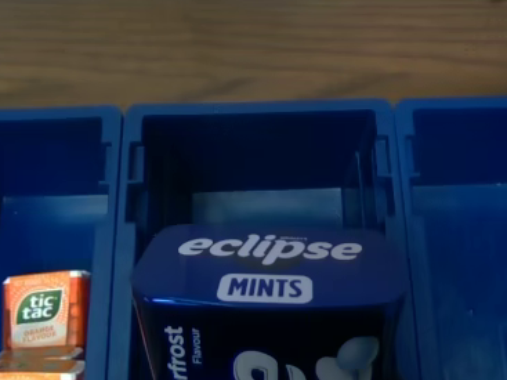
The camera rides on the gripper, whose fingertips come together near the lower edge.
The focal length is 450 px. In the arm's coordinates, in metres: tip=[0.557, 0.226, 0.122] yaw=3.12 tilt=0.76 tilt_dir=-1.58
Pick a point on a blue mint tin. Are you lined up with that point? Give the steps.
Blue mint tin: pixel (268, 344)
Going straight down, the gripper lands at: (287, 362)
Offset right in the image ≈ -0.002 m
Offset up in the image ≈ 0.004 m
Image right, in the arm's axes = (cos(yaw), sin(yaw)) = (cos(3.12), sin(3.12)) = (-1.000, 0.022)
Image up, in the arm's axes = (-sin(yaw), cos(yaw)) = (-0.022, -1.000)
Move = offset right × image right + offset up × image up = -0.002 × (-1.000, 0.022) + 0.004 × (-0.022, -1.000) = (0.002, -0.004) m
Goal = tip + move = (0.557, 0.226) + (0.002, -0.004) = (0.559, 0.222) m
Length of the move = √(0.002² + (-0.004)²) = 0.004 m
Lined up (within 0.02 m)? 0.004 < 0.02, so yes
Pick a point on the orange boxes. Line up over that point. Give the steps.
Orange boxes: pixel (42, 339)
Going straight down, the gripper lands at: (287, 362)
Offset right in the image ≈ -0.112 m
Offset up in the image ≈ 0.005 m
Image right, in the arm's axes = (cos(yaw), sin(yaw)) = (cos(3.12), sin(3.12)) = (-1.000, 0.022)
Image up, in the arm's axes = (-sin(yaw), cos(yaw)) = (-0.022, -1.000)
Move = offset right × image right + offset up × image up = -0.112 × (-1.000, 0.022) + 0.005 × (-0.022, -1.000) = (0.112, -0.007) m
Goal = tip + move = (0.557, 0.226) + (0.112, -0.007) = (0.669, 0.219) m
Length of the move = √(0.112² + (-0.007)²) = 0.112 m
Lined up before moving (within 0.02 m)? 0.112 ≥ 0.02, so no
